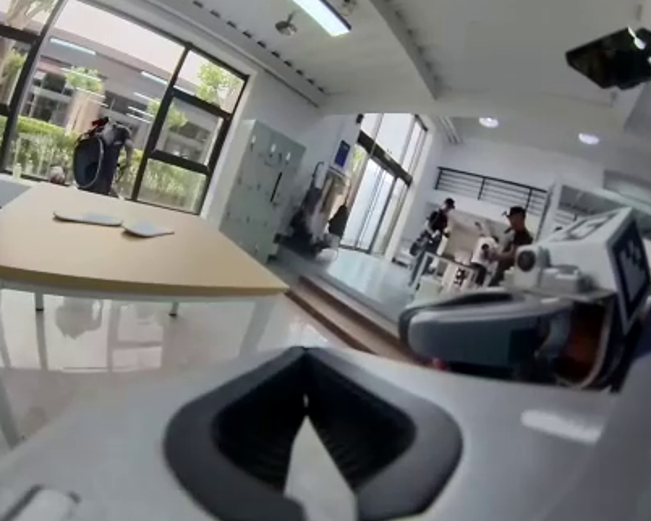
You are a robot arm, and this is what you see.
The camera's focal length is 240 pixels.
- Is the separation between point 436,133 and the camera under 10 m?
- yes
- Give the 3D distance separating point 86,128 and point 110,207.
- ~2.18 m
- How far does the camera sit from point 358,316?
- ~2.56 m
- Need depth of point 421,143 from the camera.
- ~6.39 m
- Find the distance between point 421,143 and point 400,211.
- ~2.11 m
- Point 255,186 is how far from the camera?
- ~2.80 m
